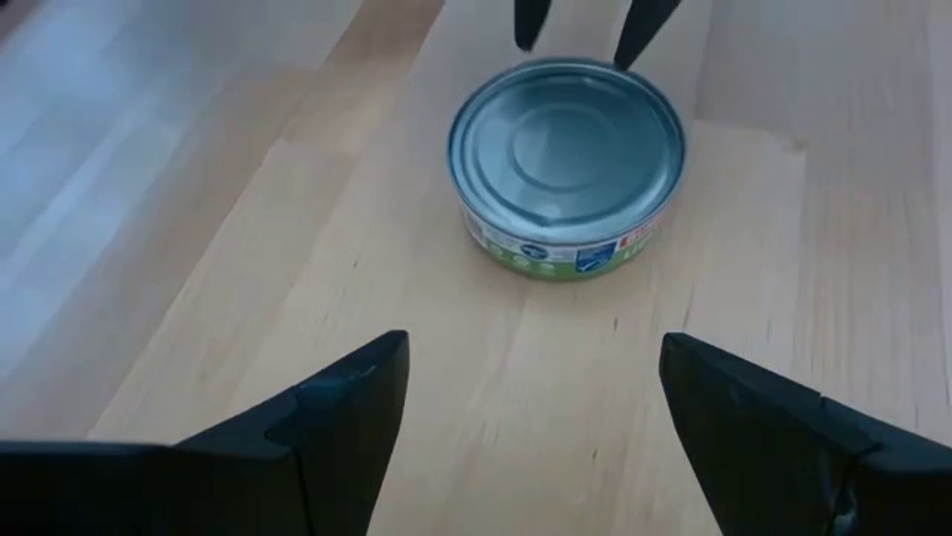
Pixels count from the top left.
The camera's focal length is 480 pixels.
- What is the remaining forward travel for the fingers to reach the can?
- 8.8 cm
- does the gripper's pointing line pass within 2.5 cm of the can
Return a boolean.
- false
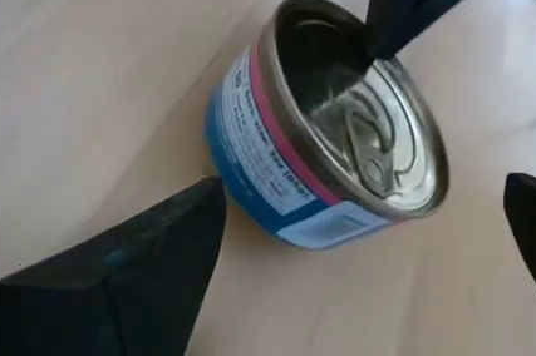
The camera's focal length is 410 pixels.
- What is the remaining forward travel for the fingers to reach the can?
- 2.5 cm
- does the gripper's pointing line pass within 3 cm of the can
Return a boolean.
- true
